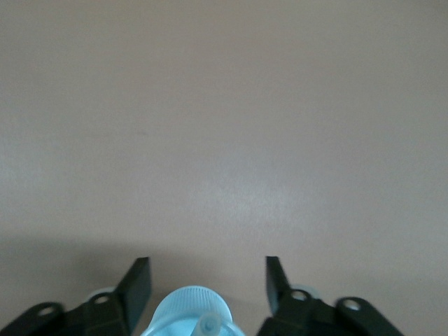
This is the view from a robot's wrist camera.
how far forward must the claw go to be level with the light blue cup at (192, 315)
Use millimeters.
38mm
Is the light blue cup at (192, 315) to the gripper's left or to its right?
left
